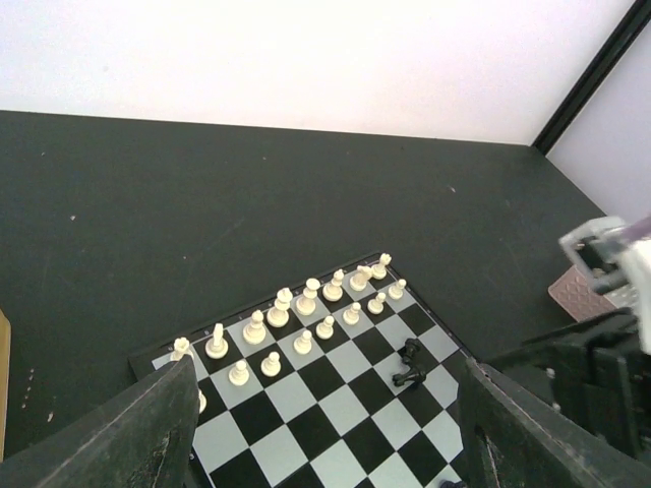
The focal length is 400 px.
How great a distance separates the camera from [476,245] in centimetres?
54.7

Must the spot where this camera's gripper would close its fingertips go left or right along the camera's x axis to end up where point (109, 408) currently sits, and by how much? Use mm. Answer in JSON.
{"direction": "left", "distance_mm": 38}

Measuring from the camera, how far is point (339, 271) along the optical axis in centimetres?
38.2

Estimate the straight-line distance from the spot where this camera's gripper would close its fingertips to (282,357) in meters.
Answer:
0.255

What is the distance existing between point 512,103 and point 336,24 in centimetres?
41.0

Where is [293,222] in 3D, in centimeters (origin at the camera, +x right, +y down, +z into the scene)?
(-4.0, -2.9, 48.3)

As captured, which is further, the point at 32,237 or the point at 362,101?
the point at 362,101

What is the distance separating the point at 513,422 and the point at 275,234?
406 mm

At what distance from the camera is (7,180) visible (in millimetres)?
417

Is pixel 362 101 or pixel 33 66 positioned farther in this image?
pixel 362 101

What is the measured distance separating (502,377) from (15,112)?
62.8 centimetres

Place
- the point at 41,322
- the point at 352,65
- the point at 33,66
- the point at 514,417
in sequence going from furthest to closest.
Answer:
1. the point at 352,65
2. the point at 33,66
3. the point at 41,322
4. the point at 514,417

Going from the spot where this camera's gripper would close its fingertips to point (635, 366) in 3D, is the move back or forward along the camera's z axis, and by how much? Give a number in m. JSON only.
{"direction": "forward", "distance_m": 0.100}

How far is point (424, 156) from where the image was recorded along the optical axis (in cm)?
68.6

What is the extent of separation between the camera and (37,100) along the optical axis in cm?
52.0

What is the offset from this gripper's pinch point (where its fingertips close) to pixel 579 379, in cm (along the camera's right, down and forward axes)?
(13.5, 3.8, 11.6)

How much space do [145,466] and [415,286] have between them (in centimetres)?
41.2

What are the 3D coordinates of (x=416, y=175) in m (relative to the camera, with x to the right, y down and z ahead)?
(0.142, -0.113, 0.633)

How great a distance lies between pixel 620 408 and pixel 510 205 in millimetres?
500

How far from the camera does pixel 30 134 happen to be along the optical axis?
1.557ft

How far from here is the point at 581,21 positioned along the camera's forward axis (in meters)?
0.678

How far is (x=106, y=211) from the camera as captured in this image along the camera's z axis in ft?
1.382

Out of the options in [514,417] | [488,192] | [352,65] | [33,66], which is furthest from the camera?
[488,192]

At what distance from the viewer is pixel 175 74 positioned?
548 millimetres

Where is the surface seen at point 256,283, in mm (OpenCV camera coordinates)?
(-71, 37, 406)

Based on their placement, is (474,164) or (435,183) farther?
(474,164)

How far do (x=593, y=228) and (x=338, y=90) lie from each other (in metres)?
0.502
